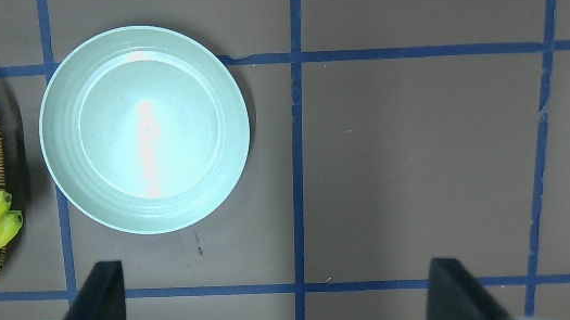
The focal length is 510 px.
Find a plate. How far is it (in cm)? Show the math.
Pixel: (144, 124)
Edges: (39, 130), (249, 130)
Span in the image = 249 - 39 = 210 px
Actual span ≈ 19.7 cm
Depth = focal length * actual span / span in the image = 510 * 19.7 / 210 = 47.8 cm
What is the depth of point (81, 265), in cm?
52.7
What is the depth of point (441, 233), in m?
0.52
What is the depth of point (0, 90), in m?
0.50
